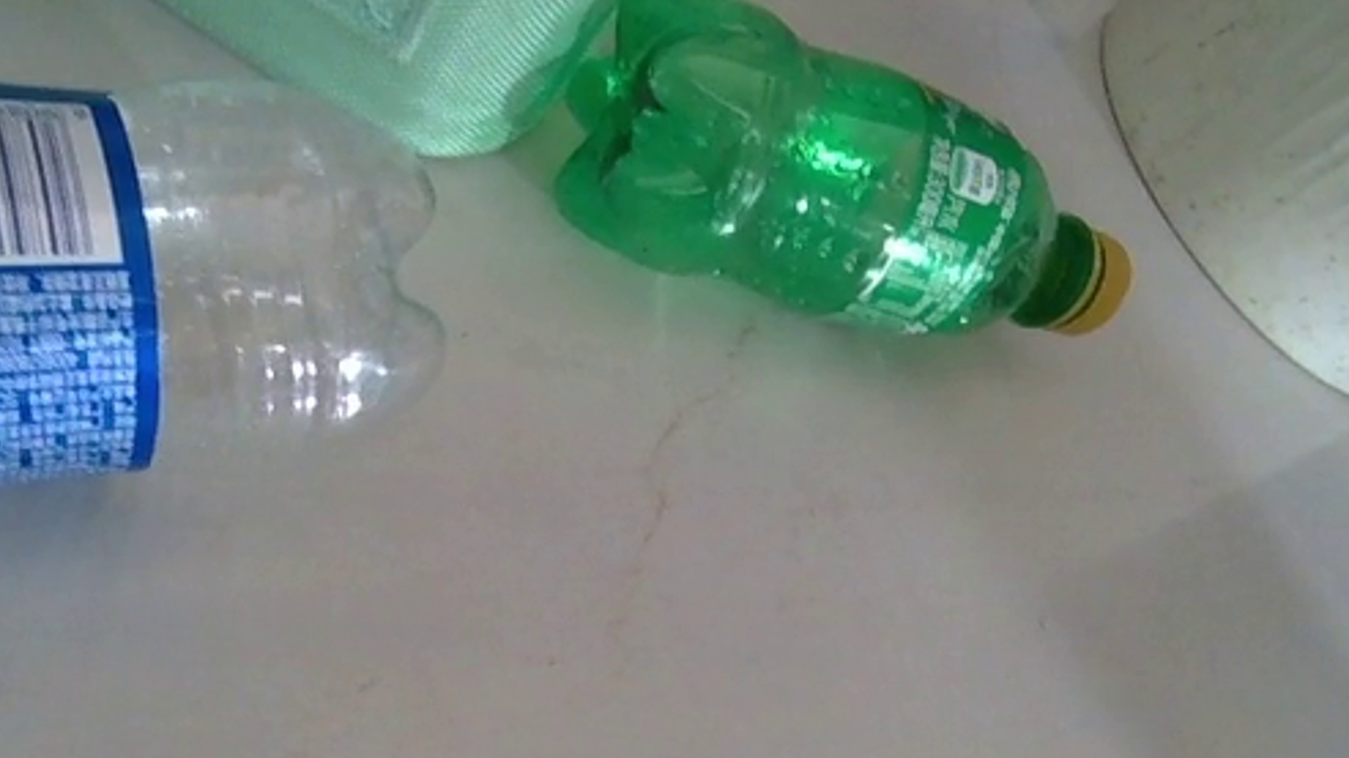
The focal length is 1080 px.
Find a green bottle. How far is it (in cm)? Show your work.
Position in the image: (822, 162)
Opposite edges: (794, 304), (901, 76)
Size in the image = √((901 - 794)² + (304 - 76)²) = 252 px
Real size ≈ 5.6 cm
Depth = focal length · real size / size in the image = 1080 · 5.6 / 252 = 24.0 cm
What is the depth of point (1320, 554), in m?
0.372
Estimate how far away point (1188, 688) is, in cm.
30.5
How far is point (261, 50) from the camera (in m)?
0.226
